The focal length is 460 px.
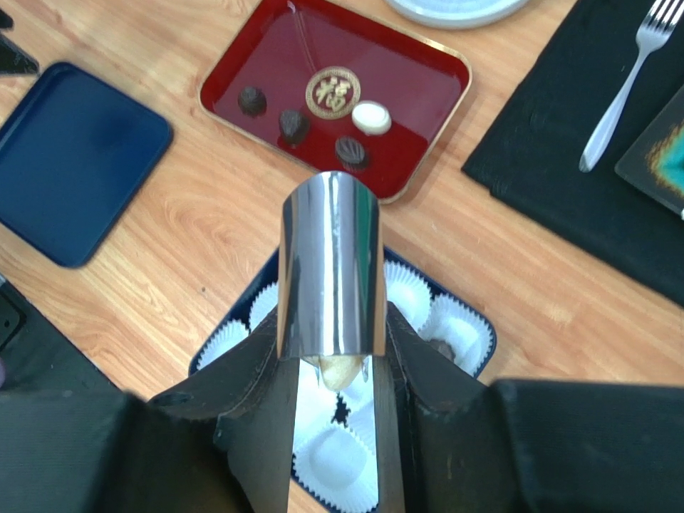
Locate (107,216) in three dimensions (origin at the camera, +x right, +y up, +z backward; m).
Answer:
(-0.243, 0.041, -0.468)

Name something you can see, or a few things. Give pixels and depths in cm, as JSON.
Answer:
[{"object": "red tray", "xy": [419, 64], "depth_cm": 45.4}, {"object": "gold emblem", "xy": [332, 93], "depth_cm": 46.0}]

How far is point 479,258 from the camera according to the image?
0.409 meters

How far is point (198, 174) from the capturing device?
46.5 centimetres

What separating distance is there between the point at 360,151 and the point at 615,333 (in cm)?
26.8

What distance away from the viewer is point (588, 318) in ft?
1.268

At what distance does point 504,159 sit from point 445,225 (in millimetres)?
78

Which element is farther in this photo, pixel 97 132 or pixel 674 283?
pixel 97 132

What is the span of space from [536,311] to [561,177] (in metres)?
0.119

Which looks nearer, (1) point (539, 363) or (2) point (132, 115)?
(1) point (539, 363)

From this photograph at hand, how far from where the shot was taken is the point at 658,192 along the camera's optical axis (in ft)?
1.233

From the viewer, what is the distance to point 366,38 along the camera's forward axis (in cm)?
46.8

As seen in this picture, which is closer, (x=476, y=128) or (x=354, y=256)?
(x=354, y=256)

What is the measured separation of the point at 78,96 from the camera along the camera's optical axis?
50.6 cm

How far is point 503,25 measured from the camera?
454mm

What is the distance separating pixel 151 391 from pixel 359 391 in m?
0.199

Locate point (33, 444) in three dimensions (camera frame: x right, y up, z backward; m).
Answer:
(-0.022, -0.013, -0.031)

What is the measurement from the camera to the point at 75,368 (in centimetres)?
43.8
